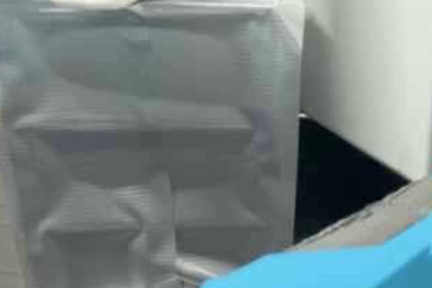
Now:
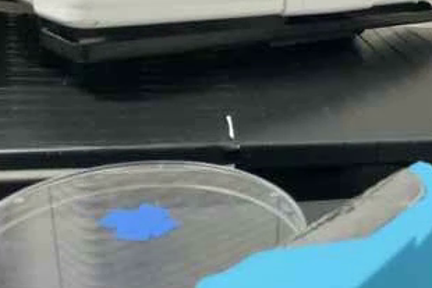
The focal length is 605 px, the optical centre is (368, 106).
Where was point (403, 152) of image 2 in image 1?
out of view
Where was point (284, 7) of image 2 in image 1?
out of view
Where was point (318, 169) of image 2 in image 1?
out of view
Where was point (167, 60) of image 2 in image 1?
out of view
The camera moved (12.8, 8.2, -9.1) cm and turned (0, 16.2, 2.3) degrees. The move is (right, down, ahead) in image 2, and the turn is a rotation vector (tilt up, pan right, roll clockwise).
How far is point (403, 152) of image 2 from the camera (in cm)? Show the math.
In image 1: out of view, so can't triangulate
Estimated depth ≈ 28.9 cm
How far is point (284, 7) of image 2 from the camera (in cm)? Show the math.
In image 1: out of view, so can't triangulate
Estimated depth ≈ 36.7 cm
